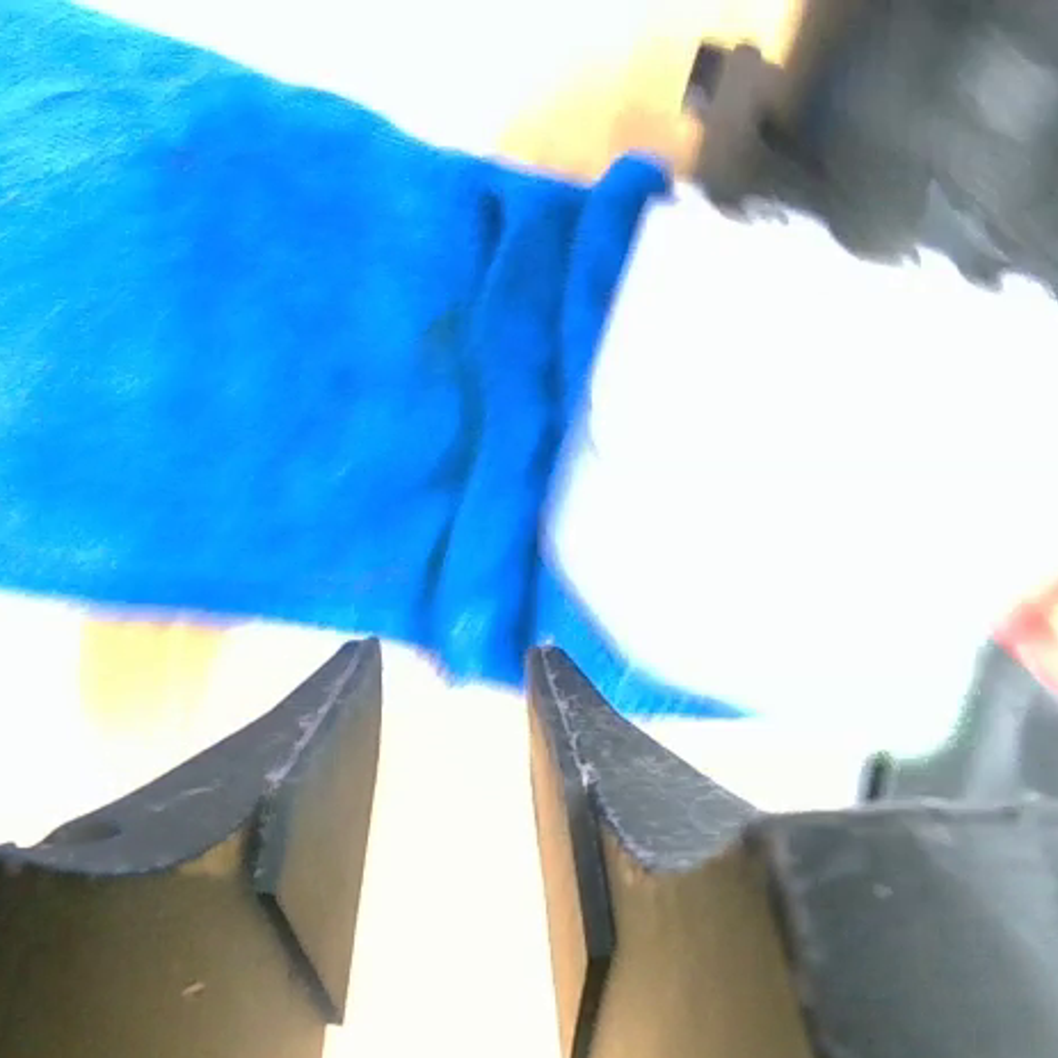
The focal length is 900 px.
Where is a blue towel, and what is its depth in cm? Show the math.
Pixel: (129, 321)
Edge pixels: (194, 608), (282, 86)
Apparent size = √((282 − 194)² + (608 − 86)²) = 529 px
Physical size ≈ 12.6 cm
Depth = focal length × physical size ÷ apparent size = 900 × 12.6 ÷ 529 = 21.4 cm
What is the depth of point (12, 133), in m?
0.188
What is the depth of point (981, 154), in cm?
13.4
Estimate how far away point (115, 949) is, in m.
0.063
